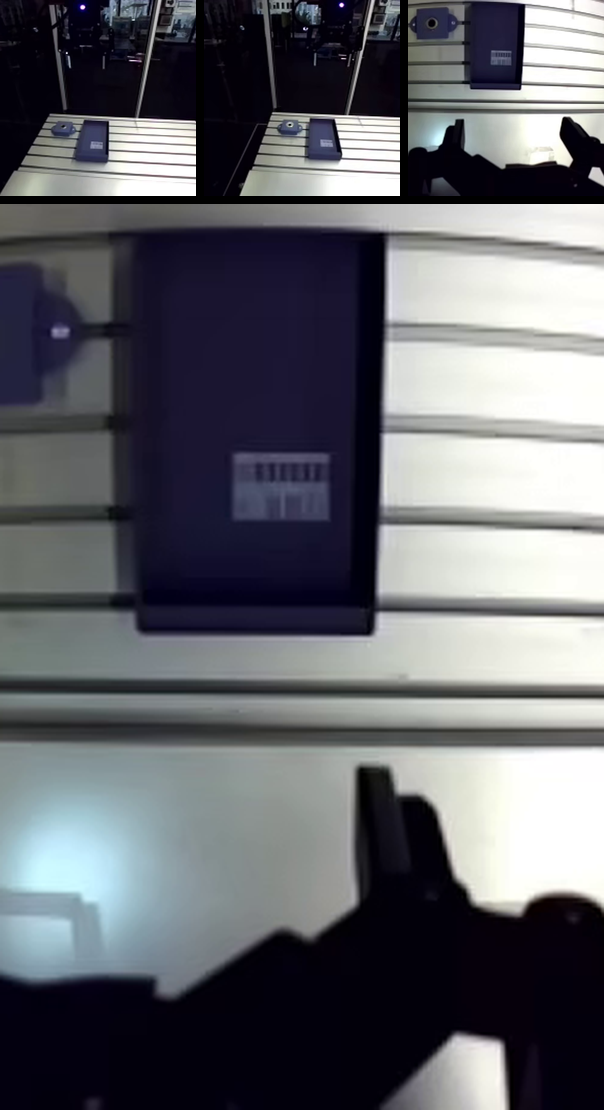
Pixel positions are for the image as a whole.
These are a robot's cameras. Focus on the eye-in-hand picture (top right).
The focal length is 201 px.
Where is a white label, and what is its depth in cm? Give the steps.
Pixel: (501, 56)
Endpoints: (490, 57), (511, 57)
Size in the image = 511 − 490 = 21 px
Physical size ≈ 5.2 cm
Distance from the camera = focal length × physical size / size in the image = 201 × 5.2 / 21 = 49.8 cm
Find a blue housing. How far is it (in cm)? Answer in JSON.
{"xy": [432, 23], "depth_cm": 43.9}
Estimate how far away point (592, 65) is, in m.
0.49
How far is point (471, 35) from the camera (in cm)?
45.0
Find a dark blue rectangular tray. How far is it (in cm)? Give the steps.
Pixel: (496, 32)
Endpoints: (469, 45), (523, 46)
Size in the image = √((523 − 469)² + (46 − 45)²) = 54 px
Physical size ≈ 12.9 cm
Distance from the camera = focal length × physical size / size in the image = 201 × 12.9 / 54 = 48.0 cm
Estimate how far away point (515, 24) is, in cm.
45.4
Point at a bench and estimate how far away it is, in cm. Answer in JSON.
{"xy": [581, 56], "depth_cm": 48.5}
